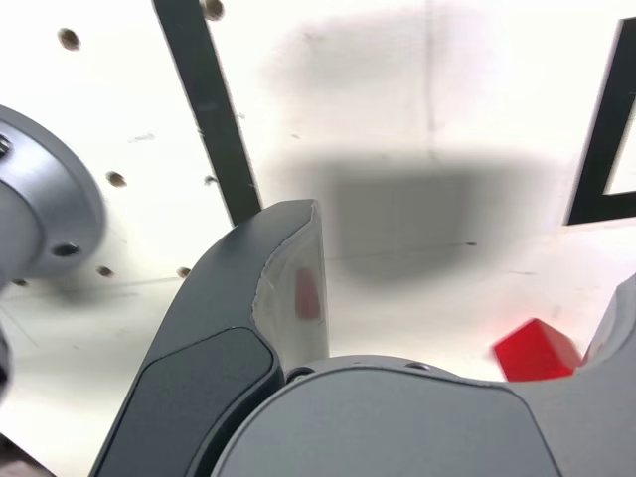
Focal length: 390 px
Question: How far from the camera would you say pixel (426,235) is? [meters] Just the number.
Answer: 0.23

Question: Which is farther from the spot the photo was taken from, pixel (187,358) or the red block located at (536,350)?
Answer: red block located at (536,350)

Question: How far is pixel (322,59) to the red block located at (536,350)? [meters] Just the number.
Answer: 0.23

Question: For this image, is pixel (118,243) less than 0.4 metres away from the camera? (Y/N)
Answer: Y

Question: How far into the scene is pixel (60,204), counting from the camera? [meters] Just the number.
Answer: 0.20

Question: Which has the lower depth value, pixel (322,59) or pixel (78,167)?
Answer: pixel (322,59)

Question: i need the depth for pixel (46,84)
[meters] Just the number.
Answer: 0.17

